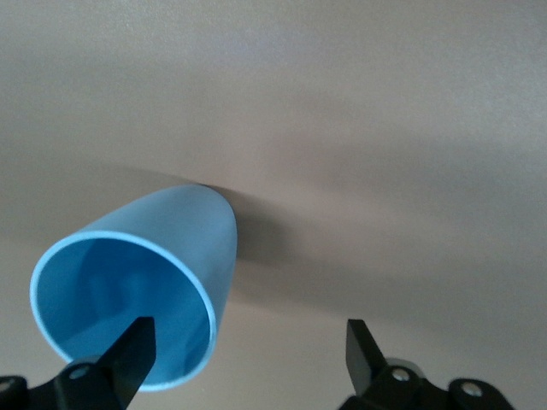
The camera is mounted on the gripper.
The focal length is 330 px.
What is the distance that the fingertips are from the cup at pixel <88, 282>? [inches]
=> about 3.4 inches
